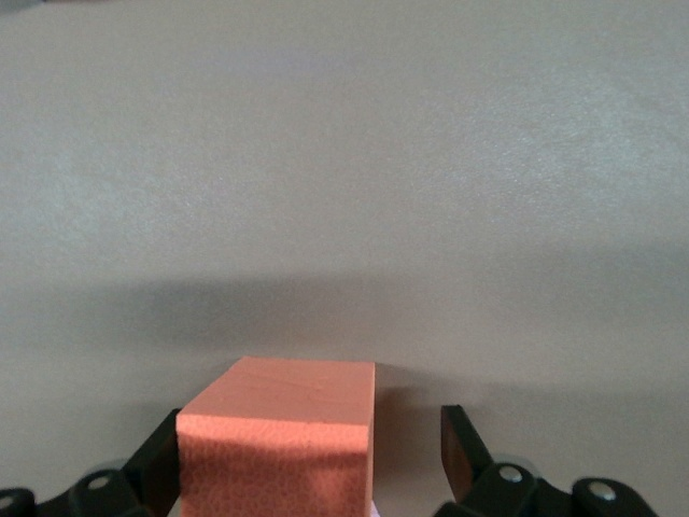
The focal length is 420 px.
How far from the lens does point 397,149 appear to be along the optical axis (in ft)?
0.572

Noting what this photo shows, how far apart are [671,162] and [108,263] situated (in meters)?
0.244

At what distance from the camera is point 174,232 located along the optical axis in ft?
0.614

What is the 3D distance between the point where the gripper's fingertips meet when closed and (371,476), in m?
0.045

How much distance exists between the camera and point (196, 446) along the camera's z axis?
12.5 cm

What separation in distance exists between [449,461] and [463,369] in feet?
0.159

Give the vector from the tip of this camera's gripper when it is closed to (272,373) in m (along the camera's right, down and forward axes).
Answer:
(-0.019, -0.015, 0.001)

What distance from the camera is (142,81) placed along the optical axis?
0.185 m

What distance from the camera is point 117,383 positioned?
0.642 ft

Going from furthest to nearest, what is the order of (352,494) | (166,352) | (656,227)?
(166,352)
(656,227)
(352,494)

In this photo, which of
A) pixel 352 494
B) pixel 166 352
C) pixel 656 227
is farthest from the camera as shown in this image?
pixel 166 352

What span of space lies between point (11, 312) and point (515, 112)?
24.8cm

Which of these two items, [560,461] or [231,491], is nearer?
[231,491]

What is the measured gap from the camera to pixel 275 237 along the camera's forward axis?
182 mm

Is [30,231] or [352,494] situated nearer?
[352,494]

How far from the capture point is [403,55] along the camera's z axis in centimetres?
17.1

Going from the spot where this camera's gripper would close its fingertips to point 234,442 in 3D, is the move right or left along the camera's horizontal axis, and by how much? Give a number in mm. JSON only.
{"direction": "left", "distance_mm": 23}

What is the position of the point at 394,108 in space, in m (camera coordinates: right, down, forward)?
(0.020, -0.063, 0.173)

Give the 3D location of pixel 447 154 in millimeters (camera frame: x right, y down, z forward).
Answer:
(42, -44, 172)

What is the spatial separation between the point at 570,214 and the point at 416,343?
82 mm

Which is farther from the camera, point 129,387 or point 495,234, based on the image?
point 129,387

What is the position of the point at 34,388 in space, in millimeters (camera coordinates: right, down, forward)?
(-152, 63, 201)

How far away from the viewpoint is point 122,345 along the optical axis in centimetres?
19.4

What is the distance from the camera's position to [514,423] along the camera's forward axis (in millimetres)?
177

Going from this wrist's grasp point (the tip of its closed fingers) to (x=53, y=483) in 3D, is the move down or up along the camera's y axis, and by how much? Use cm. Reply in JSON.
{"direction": "down", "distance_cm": 5.1}

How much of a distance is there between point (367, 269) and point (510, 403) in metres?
0.083

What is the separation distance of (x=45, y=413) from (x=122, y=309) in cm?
6.8
